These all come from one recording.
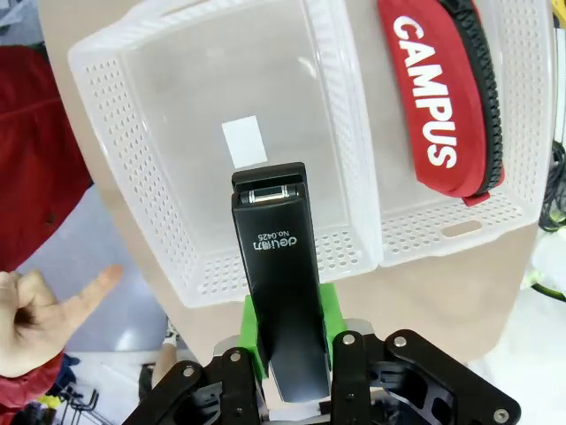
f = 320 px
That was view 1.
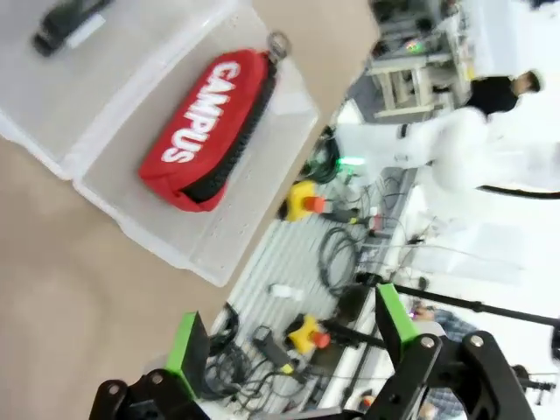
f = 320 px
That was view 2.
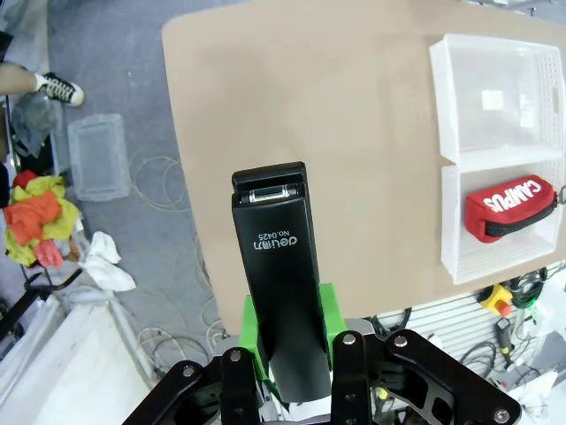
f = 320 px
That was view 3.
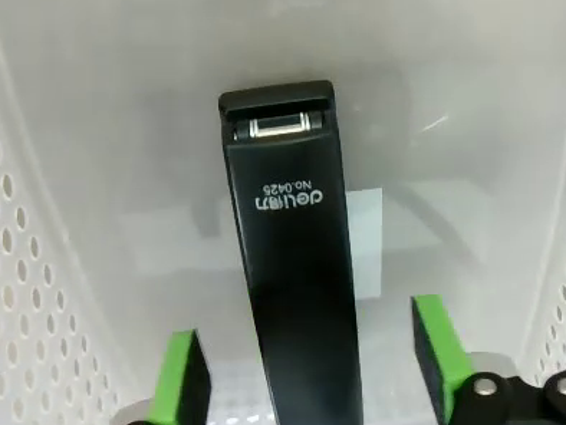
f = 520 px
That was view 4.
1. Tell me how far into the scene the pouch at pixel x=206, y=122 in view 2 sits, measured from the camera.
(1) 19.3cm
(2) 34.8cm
2
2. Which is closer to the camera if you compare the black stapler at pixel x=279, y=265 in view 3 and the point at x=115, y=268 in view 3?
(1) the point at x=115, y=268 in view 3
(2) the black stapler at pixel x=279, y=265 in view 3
2
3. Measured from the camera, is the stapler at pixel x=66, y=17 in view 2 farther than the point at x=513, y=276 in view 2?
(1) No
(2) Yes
1
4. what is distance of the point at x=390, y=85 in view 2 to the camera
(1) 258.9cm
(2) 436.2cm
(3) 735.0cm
1
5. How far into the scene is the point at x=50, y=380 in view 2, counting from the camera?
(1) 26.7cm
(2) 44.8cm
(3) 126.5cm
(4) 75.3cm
1
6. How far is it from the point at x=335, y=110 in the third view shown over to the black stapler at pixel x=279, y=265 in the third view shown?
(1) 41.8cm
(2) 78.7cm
1
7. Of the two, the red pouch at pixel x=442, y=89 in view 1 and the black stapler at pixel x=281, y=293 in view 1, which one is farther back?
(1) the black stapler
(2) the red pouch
2
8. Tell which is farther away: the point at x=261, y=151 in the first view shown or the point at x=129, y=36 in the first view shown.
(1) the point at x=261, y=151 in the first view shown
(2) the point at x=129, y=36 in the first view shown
1
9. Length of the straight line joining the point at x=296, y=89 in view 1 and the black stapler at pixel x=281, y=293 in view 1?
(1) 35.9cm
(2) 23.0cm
2
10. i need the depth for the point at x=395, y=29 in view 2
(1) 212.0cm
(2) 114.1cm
1
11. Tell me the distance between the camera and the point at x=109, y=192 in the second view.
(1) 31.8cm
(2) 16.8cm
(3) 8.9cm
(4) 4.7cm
1
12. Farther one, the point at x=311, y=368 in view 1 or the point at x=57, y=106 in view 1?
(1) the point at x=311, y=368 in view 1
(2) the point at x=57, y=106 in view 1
2
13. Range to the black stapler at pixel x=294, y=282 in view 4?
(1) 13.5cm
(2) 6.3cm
1
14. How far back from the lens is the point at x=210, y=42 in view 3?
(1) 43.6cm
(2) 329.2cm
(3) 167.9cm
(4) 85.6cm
1
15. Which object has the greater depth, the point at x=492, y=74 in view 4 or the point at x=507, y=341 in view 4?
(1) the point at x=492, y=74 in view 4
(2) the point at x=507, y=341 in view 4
2
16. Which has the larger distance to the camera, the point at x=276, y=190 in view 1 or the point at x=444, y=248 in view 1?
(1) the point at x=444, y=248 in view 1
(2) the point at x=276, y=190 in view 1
1
